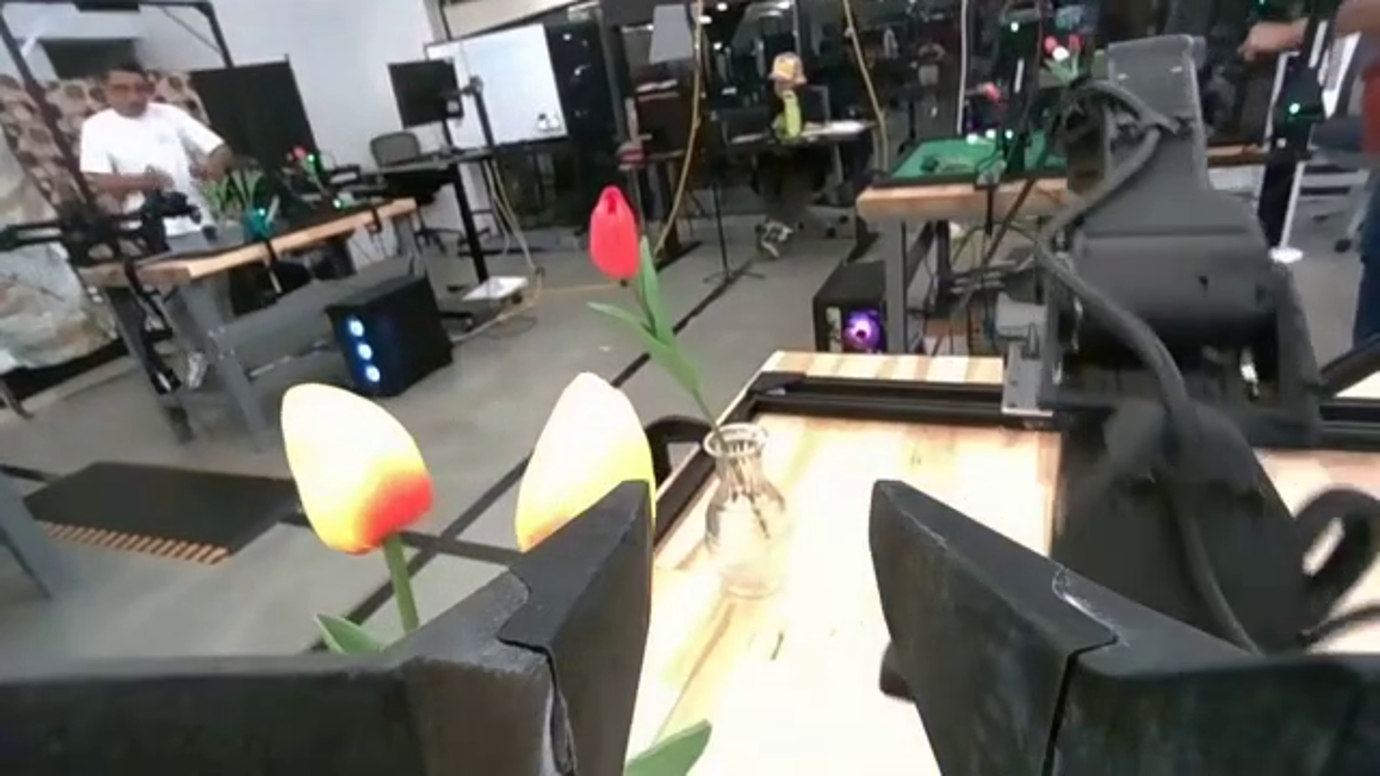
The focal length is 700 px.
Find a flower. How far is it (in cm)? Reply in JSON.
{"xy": [615, 248], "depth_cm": 40.9}
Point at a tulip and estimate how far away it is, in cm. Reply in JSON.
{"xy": [356, 464], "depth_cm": 17.5}
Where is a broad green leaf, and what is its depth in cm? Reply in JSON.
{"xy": [348, 636], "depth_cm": 17.9}
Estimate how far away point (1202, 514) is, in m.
0.200
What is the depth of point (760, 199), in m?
4.783
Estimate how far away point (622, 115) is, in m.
5.013
